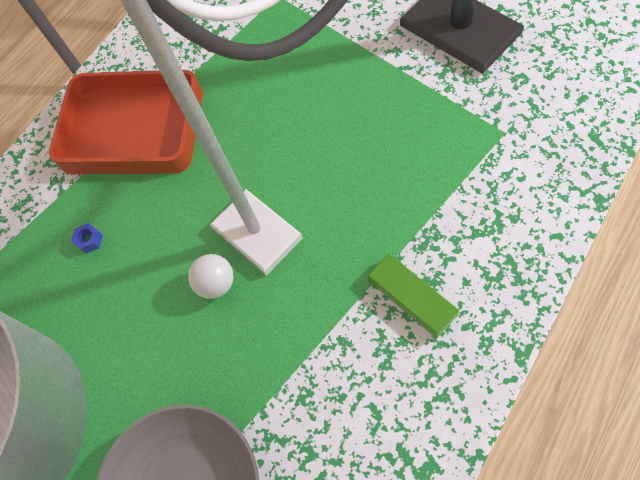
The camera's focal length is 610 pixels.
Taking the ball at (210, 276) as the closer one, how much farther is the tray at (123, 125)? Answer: 13.2 centimeters
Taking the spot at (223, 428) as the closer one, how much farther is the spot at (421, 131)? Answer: 12.3 centimeters
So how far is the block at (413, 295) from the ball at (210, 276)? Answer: 18.9 centimeters
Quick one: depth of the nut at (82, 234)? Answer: 64.0 centimeters
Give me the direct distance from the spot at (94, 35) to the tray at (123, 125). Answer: 108.4 centimeters
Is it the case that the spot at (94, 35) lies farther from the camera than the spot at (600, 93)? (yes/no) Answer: yes
